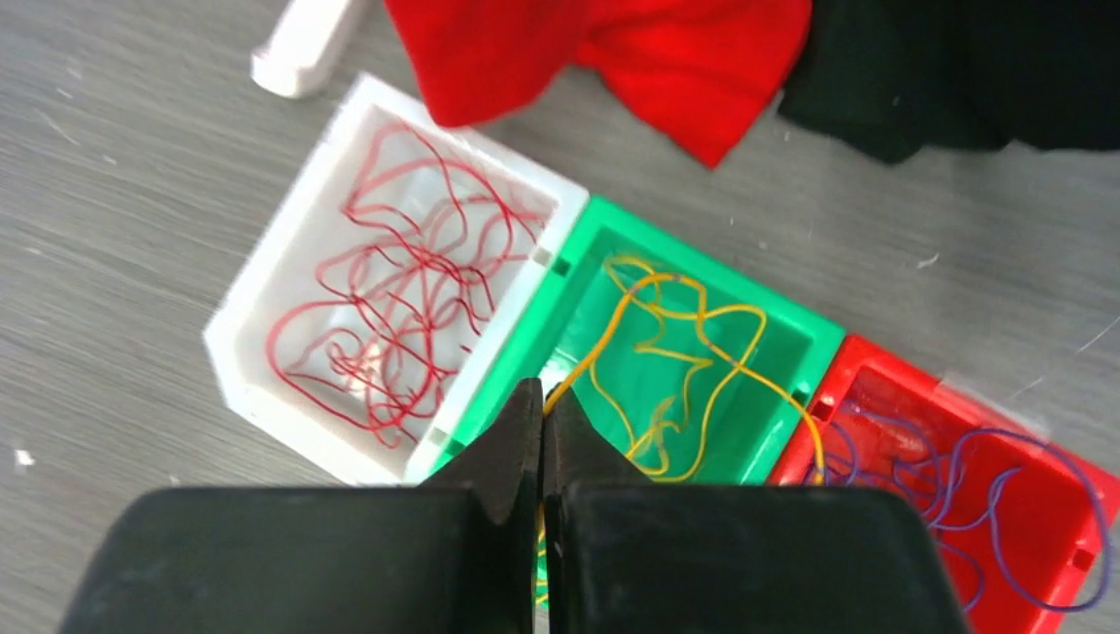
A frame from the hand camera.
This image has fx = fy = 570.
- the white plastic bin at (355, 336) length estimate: 0.180 m.
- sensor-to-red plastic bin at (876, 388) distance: 0.256 m.
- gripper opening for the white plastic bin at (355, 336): 0.120 m.
